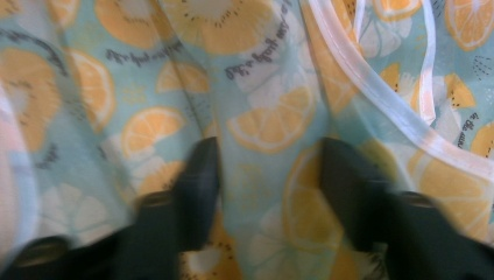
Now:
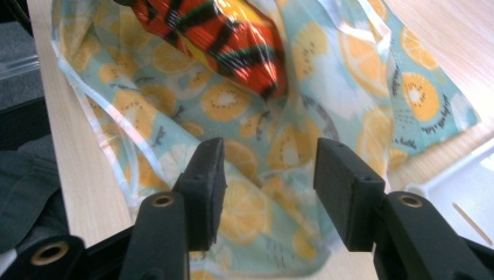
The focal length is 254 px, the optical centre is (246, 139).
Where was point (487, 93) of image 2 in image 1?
out of view
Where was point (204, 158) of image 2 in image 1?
on the gripper
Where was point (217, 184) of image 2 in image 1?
on the gripper
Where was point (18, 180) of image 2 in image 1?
out of view
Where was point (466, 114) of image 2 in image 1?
out of view
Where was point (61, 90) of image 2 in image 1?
out of view
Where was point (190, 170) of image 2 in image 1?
on the gripper
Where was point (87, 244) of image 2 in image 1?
out of view
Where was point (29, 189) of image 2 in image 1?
out of view
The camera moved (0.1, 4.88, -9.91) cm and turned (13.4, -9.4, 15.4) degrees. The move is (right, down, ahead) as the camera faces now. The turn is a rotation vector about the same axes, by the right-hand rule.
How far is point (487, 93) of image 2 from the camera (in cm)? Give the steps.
Same point in image 1: out of view, so can't triangulate
Depth ≈ 26.7 cm
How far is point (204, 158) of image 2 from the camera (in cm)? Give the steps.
Same point in image 1: it moves with the camera, so can't triangulate
Depth ≈ 8.6 cm
